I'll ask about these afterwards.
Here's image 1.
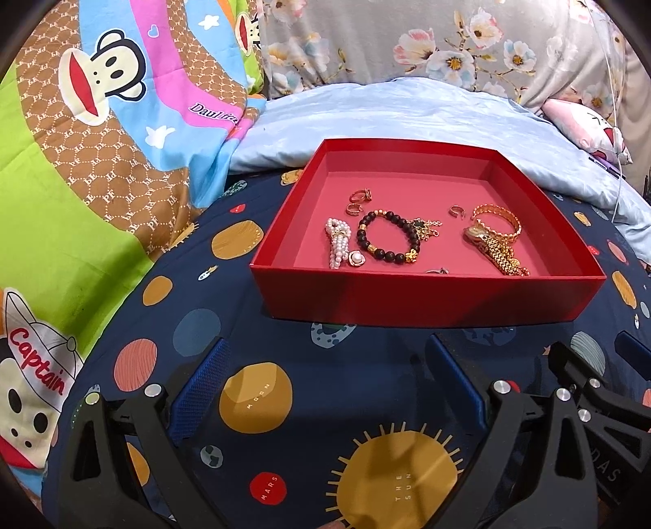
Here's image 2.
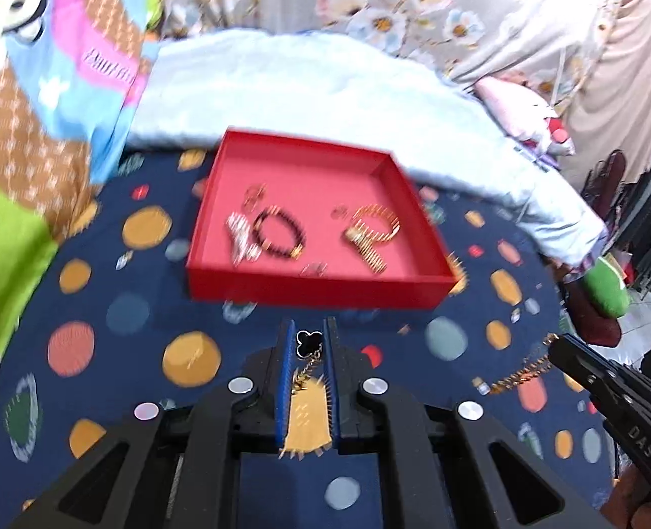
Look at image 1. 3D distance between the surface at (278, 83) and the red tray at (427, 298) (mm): 1136
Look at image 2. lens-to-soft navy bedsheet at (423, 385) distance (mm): 252
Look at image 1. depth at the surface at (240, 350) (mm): 149
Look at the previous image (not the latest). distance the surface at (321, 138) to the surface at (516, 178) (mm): 279
